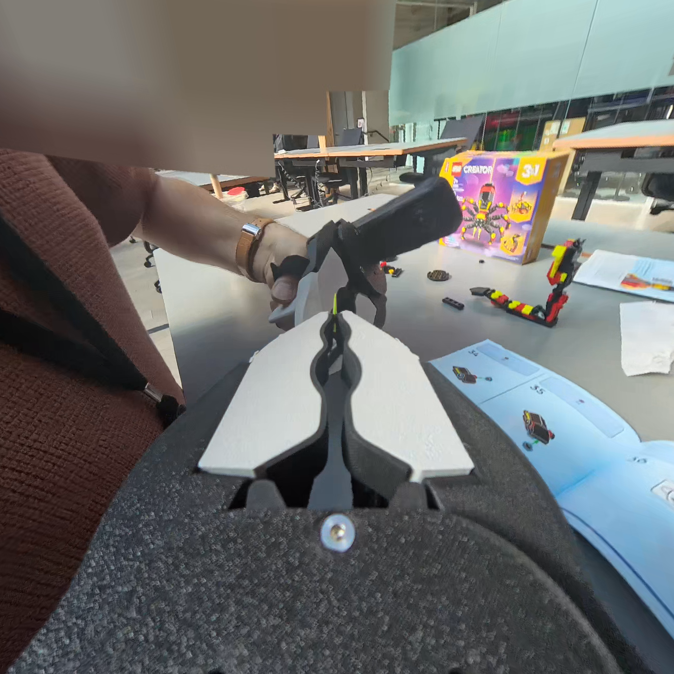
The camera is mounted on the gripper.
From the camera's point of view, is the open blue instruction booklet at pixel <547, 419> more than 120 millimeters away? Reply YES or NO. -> YES.
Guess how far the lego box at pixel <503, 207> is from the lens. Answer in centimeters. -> 42.2 centimeters.
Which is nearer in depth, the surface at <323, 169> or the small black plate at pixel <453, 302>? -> The small black plate at pixel <453, 302>.
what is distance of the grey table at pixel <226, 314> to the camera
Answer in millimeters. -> 412 millimeters.
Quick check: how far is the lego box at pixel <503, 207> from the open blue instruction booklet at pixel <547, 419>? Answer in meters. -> 0.347 meters.
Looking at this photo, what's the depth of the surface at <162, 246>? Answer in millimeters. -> 362 millimeters.
